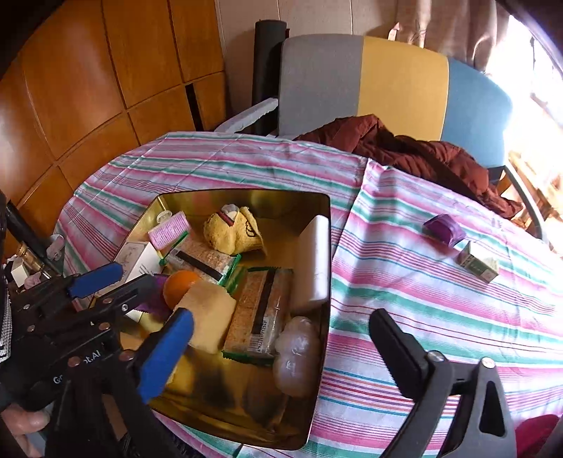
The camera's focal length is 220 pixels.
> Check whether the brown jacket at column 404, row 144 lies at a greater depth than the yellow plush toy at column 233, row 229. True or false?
true
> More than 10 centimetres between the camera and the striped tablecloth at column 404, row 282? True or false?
true
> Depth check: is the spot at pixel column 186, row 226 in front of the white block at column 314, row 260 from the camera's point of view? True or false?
false
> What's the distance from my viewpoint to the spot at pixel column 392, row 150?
0.479 metres
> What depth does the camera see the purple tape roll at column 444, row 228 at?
0.258 metres
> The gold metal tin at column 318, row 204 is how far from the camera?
0.277 metres
